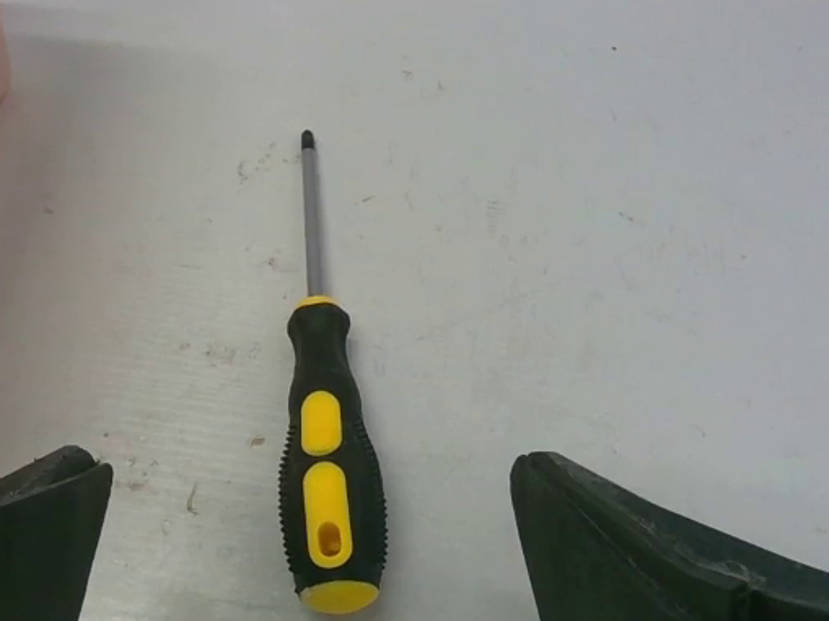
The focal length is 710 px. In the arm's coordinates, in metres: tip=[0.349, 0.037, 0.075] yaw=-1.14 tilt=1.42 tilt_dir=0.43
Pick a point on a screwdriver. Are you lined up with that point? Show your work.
Screwdriver: at (329, 466)
Where the gripper would land if lowered vertically: (305, 536)
Gap right in the picture ≈ 0.007 m
Gap up in the picture ≈ 0.019 m
Picture right, in the arm's axes = (cos(yaw), sin(yaw)) = (cos(-1.14), sin(-1.14)) = (0.418, -0.909)
Picture up, in the arm's axes = (-sin(yaw), cos(yaw)) = (0.909, 0.418)
Move = gap right × picture right + gap up × picture up = 0.007 × (0.418, -0.909) + 0.019 × (0.909, 0.418) = (0.020, 0.002) m
Target = tip + move = (0.349, 0.037) + (0.020, 0.002) = (0.369, 0.039) m
Distance to move = √(0.020² + 0.002²) = 0.02010 m
Lined up (within 0.02 m)? 0.02010 ≥ 0.02, so no
